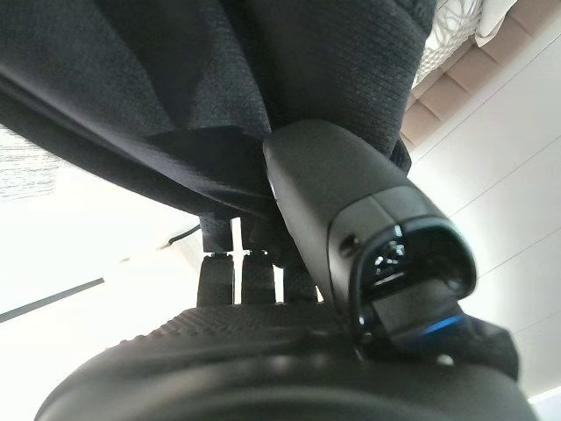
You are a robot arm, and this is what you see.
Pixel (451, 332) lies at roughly 5 centimetres from the camera.
